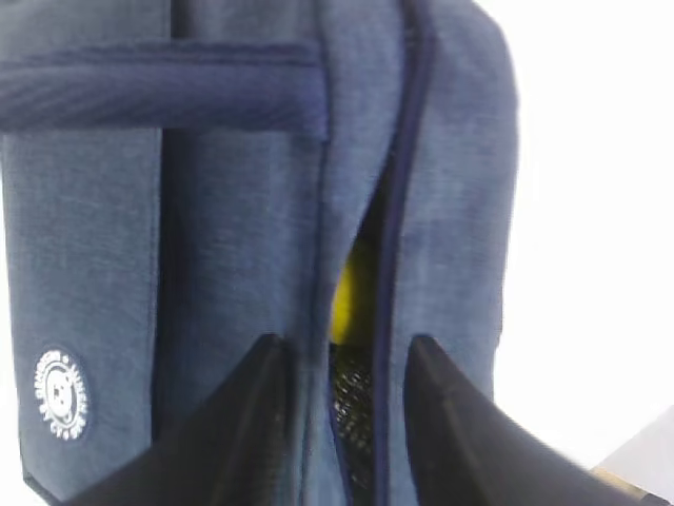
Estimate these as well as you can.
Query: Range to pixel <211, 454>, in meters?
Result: 0.072 meters.
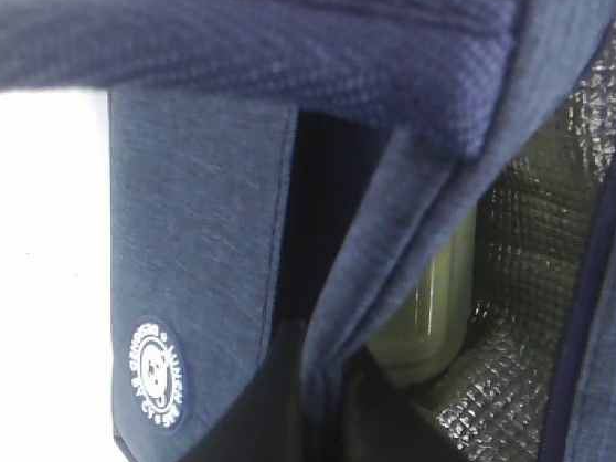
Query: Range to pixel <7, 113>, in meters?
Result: 0.213 meters.
